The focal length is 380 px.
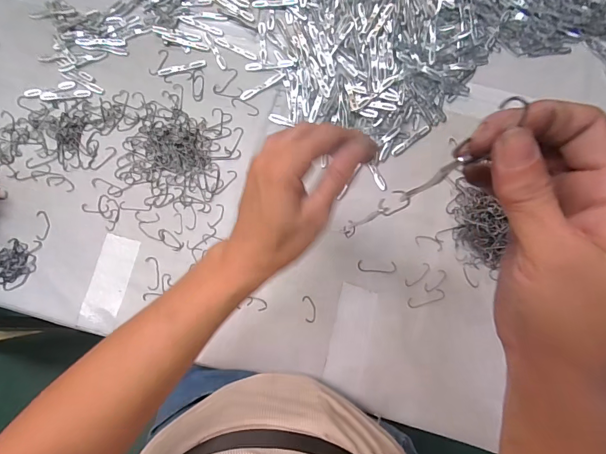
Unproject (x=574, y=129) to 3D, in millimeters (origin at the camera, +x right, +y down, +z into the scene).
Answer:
(109, -39, 156)

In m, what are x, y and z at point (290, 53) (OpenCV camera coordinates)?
(-0.018, -0.248, 0.543)

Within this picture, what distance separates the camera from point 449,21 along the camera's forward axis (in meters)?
0.569

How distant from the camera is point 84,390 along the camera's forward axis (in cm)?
24.2

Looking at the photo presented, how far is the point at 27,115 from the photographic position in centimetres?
50.9

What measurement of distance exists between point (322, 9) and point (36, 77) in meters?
0.422

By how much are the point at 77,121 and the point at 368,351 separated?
1.611 feet

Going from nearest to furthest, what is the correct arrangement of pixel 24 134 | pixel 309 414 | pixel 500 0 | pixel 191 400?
1. pixel 309 414
2. pixel 191 400
3. pixel 24 134
4. pixel 500 0

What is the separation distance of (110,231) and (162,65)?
24.9cm

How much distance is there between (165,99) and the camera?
529 millimetres

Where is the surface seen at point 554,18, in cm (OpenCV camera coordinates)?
(36.8, -30.7, 57.1)

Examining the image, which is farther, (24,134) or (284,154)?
(24,134)

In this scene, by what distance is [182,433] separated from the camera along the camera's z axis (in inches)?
13.79

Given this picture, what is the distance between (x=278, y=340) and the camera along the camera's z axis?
463 millimetres

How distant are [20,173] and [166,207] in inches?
7.96

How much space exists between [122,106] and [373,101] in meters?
0.348

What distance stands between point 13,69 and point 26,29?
66 mm

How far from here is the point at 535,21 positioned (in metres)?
0.573

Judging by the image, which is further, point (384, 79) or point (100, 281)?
point (384, 79)

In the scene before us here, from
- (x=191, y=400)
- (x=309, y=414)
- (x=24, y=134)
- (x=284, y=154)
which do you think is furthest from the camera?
(x=24, y=134)

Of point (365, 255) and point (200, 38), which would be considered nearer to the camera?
point (365, 255)

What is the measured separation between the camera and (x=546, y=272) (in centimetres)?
14.5

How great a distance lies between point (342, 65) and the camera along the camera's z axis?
1.770ft
